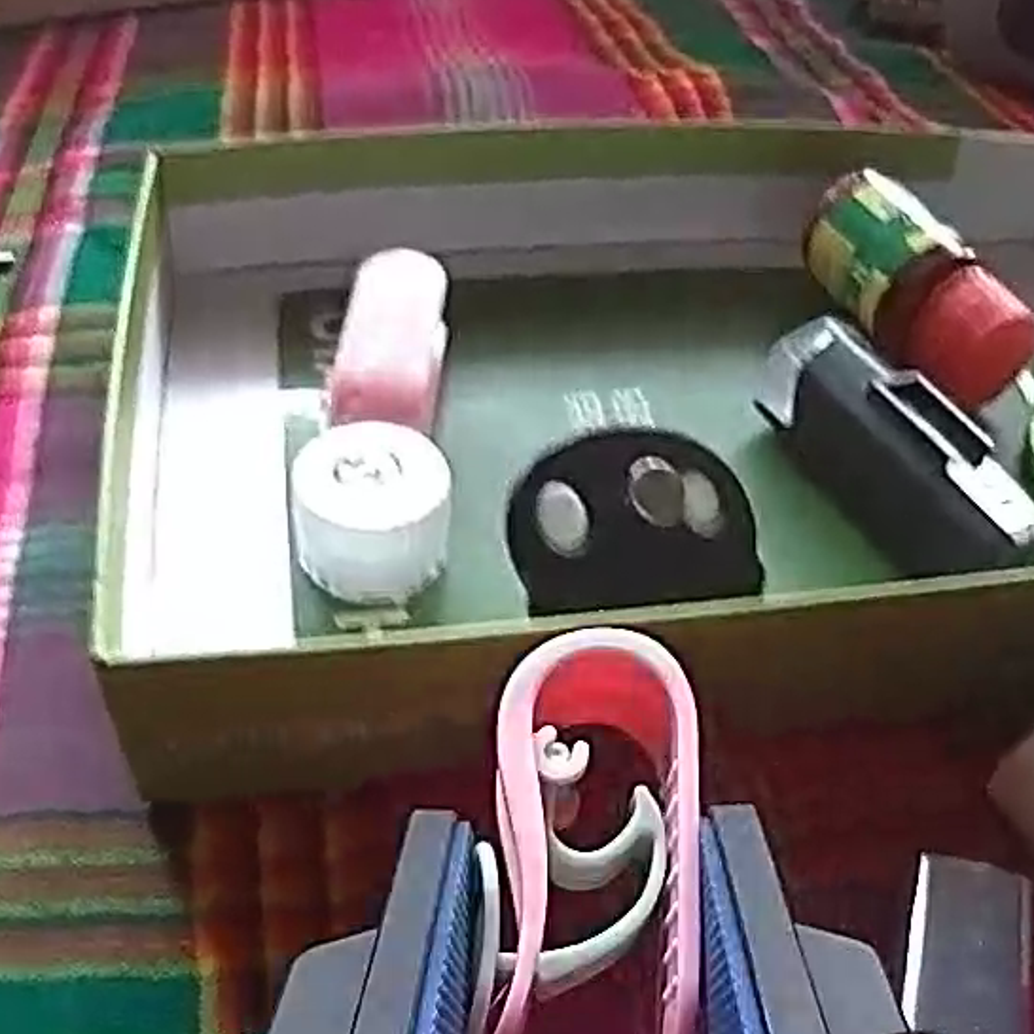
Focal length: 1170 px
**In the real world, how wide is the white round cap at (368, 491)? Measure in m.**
0.026 metres

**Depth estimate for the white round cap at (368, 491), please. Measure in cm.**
19.4 centimetres

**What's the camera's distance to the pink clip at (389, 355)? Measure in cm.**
21.3 centimetres

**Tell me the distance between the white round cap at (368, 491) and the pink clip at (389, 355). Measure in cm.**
3.2 centimetres

